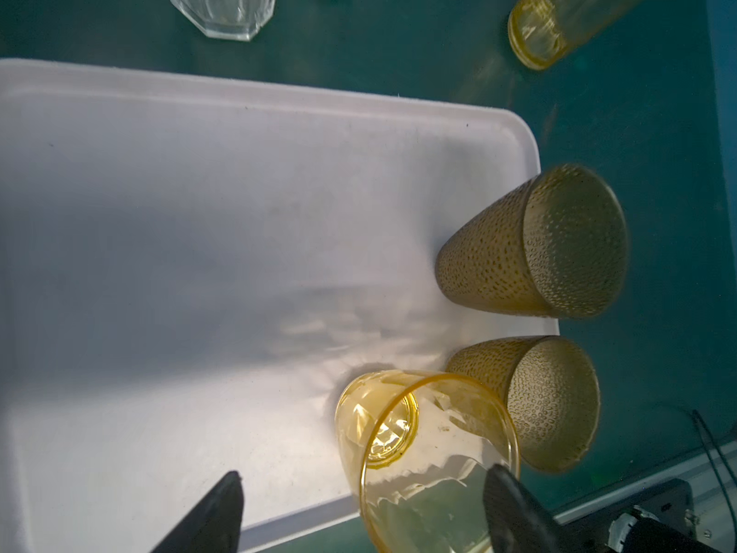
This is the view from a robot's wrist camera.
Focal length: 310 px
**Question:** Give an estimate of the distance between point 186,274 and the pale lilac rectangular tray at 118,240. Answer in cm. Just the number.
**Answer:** 4.0

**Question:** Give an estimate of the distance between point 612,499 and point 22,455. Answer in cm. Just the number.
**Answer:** 46.3

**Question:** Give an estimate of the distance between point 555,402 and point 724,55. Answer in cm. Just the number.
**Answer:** 52.4

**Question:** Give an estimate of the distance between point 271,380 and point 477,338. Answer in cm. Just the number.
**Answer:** 16.5

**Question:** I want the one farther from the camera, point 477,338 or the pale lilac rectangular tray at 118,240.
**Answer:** point 477,338

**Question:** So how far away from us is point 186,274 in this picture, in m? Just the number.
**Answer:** 0.187

